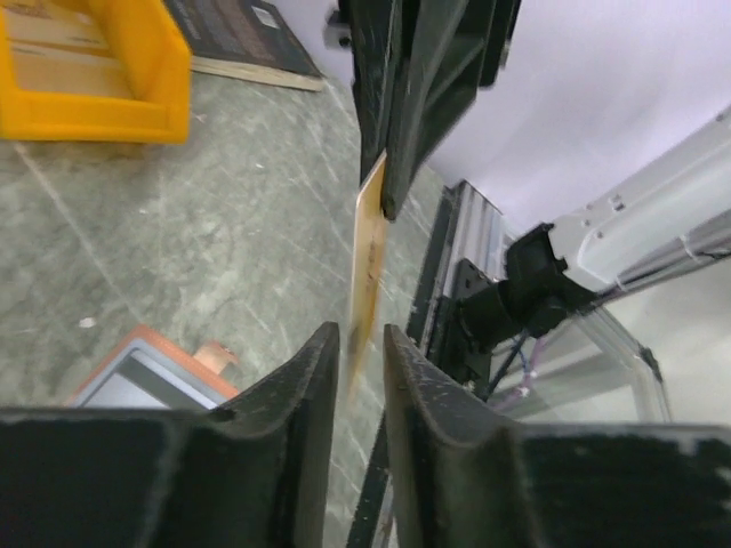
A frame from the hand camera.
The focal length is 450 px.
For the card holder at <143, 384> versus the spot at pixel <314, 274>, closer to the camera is the card holder at <143, 384>.
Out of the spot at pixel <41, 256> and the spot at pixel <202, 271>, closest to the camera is the spot at pixel <41, 256>.
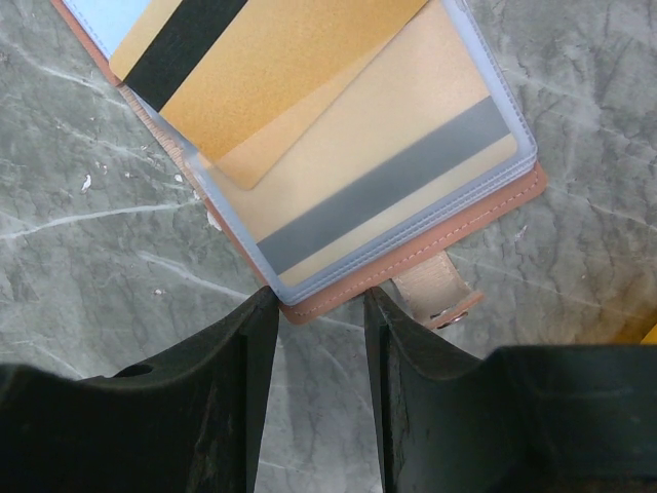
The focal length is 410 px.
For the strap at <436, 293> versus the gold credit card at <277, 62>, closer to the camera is the gold credit card.
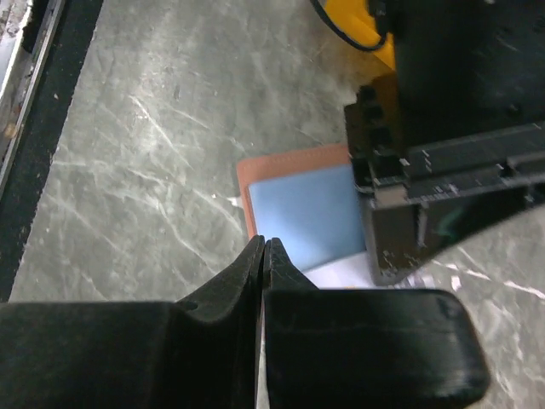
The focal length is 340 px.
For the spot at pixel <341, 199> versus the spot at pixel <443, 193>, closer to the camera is the spot at pixel <443, 193>.
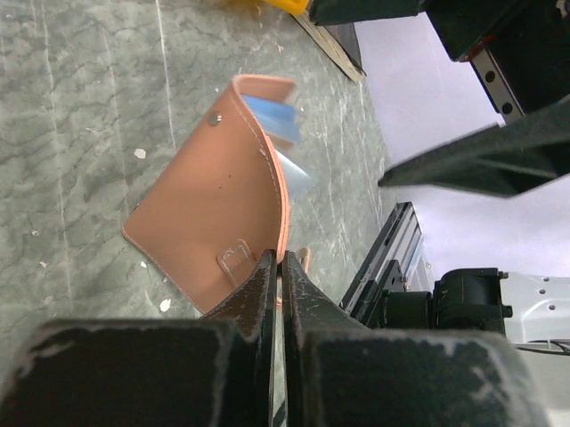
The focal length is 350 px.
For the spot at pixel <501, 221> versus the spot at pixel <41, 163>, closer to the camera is the spot at pixel <41, 163>.
